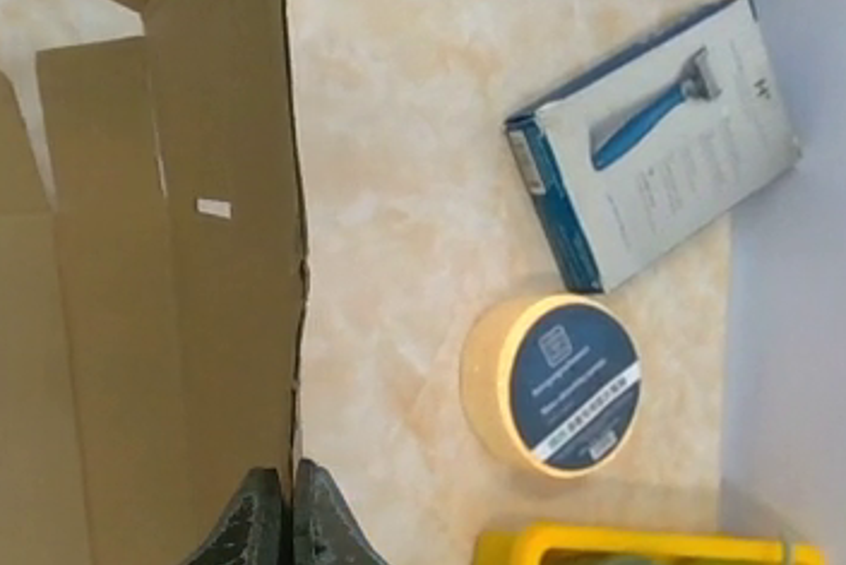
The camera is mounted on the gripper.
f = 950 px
**Question:** Is the blue-grey packet at (657, 138) farther from the left or right edge of the photo?
A. right
B. left
**Answer:** B. left

**Question:** Is the tape roll closer to the image's right edge than to its left edge?
A. no
B. yes
**Answer:** B. yes

**Question:** If you crop this photo from the top edge downward, is the blue-grey packet at (657, 138) the last of the two to be cut away, compared with the tape roll?
A. yes
B. no
**Answer:** B. no

**Question:** Where should a robot be, right or left of the blue-grey packet at (657, 138), to pull it away from the side edge of the picture it's nearest?
A. right
B. left
**Answer:** B. left

